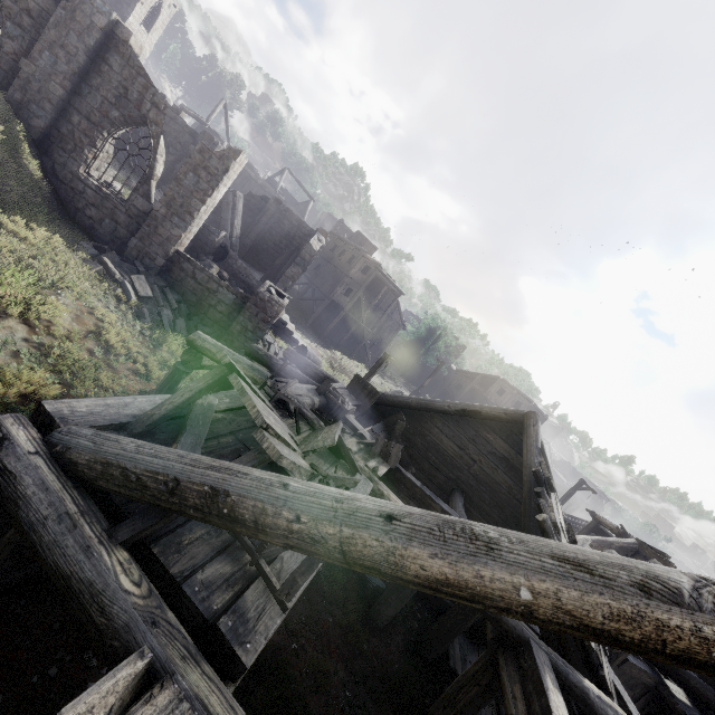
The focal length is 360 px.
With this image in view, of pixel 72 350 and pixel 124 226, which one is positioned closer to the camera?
pixel 72 350

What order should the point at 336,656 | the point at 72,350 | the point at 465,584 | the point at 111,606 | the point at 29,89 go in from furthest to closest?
the point at 29,89
the point at 72,350
the point at 336,656
the point at 111,606
the point at 465,584

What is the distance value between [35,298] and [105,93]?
856 cm

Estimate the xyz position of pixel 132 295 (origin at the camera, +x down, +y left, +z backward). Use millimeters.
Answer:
(-2129, 7728, -12273)

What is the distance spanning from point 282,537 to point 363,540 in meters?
0.52

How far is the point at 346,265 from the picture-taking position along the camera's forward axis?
3594 centimetres

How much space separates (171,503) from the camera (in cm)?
248

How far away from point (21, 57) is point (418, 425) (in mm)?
17552

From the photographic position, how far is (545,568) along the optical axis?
73.6 inches

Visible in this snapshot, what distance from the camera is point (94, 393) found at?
828 cm

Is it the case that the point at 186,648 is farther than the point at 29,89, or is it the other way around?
the point at 29,89

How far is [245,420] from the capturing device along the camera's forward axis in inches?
223

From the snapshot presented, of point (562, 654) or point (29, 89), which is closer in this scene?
point (562, 654)

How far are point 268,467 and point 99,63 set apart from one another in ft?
51.5

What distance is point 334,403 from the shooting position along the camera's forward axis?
8.94 meters

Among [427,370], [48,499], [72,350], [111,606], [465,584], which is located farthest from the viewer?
[427,370]

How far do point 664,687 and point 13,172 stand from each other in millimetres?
26387

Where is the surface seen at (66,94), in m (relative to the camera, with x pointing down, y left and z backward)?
(-8.96, 9.92, -12.18)

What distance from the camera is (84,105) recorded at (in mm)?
12508

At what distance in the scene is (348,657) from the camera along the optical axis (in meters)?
7.56

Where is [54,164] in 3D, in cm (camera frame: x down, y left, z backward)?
(-694, 1092, -1288)

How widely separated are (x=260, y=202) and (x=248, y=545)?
33.1m

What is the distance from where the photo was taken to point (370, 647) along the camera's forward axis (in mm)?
8047
